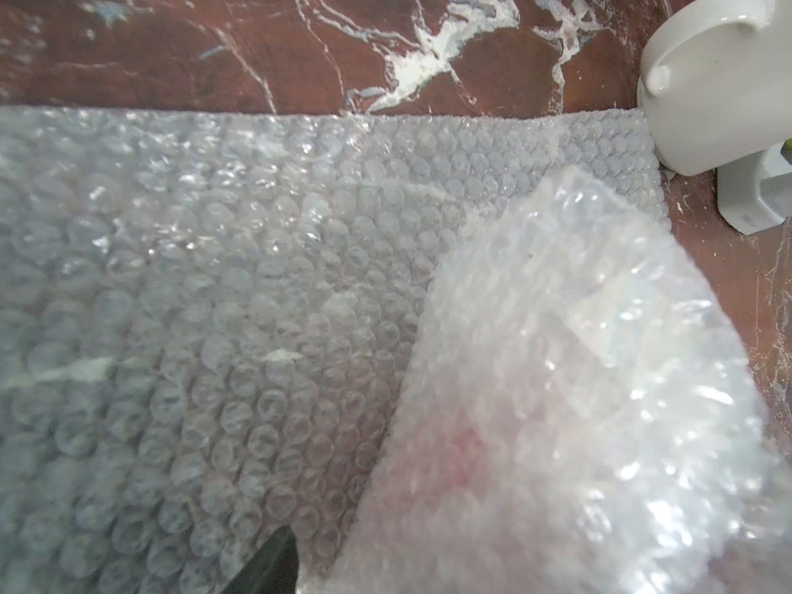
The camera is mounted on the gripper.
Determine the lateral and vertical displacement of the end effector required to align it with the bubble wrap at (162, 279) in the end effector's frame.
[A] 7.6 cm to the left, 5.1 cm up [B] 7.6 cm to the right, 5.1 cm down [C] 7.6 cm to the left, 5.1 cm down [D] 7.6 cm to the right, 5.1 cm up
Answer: [A] 7.6 cm to the left, 5.1 cm up
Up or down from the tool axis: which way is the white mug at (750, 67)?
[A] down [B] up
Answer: [B] up
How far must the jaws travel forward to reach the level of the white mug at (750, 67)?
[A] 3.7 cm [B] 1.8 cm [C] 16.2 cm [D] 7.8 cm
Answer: [C] 16.2 cm
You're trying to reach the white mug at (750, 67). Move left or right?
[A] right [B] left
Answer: [A] right
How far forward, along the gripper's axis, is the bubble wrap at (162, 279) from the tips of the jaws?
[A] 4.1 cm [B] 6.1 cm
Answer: [A] 4.1 cm
